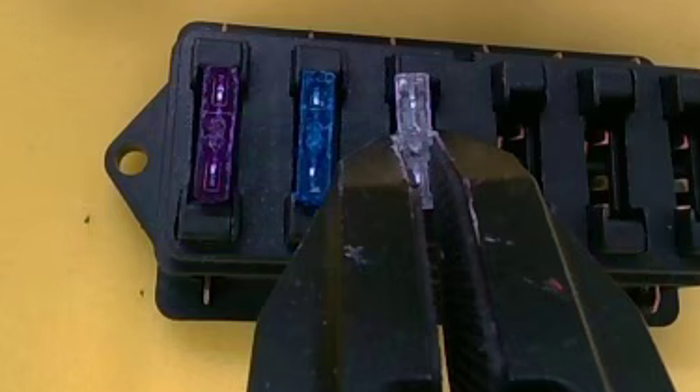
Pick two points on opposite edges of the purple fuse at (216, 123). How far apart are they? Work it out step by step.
True size ≈ 2.1 cm
Opposite edges: (210, 201), (222, 67)
Apparent size = √((222 − 210)² + (201 − 67)²) = 135 px
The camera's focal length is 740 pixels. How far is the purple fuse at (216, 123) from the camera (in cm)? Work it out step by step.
Distance = focal length × true size / apparent size = 740 × 2.1 / 135 = 11.5 cm
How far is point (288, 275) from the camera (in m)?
0.071
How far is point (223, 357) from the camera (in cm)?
12.8
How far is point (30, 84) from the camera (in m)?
0.134
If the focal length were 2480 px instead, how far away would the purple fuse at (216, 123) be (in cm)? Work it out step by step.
Distance = focal length × true size / apparent size = 2480 × 2.1 / 135 = 38.6 cm
